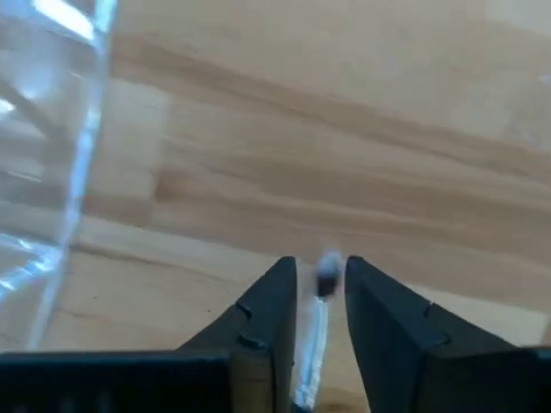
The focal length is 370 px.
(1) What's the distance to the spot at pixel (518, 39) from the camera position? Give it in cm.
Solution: Roughly 11.3 cm.
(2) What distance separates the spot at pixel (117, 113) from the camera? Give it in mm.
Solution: It's roughly 115 mm from the lens.
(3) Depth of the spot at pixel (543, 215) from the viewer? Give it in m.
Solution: It's roughly 0.124 m from the lens.
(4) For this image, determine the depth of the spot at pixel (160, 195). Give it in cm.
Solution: Around 12.0 cm.
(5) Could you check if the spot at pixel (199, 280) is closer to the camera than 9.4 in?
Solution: yes
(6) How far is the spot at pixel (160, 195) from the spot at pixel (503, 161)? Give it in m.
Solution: Roughly 0.113 m.
